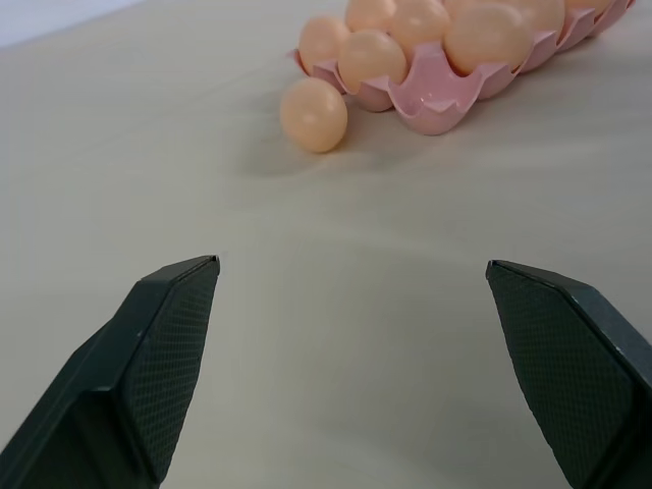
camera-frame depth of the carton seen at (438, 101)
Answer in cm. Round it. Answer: Around 23 cm.
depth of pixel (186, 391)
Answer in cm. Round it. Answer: Around 8 cm.
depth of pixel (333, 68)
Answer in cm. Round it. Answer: Around 24 cm.
